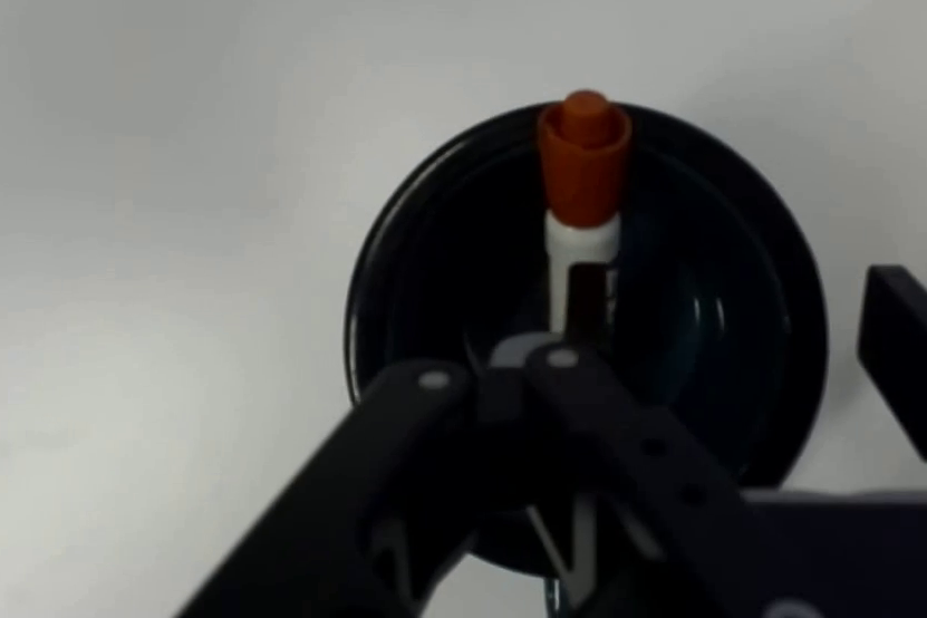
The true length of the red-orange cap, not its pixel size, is 29 millimeters.
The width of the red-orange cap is 17 millimeters.
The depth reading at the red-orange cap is 161 millimeters.
